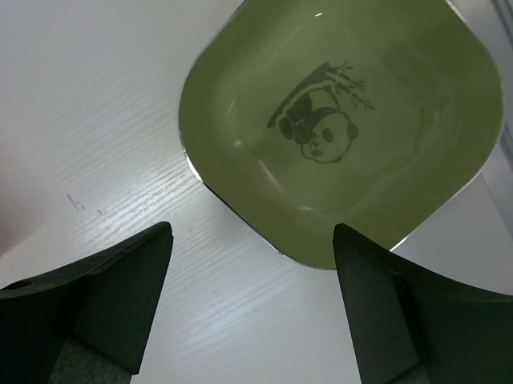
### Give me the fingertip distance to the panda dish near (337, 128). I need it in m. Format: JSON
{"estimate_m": 0.086}

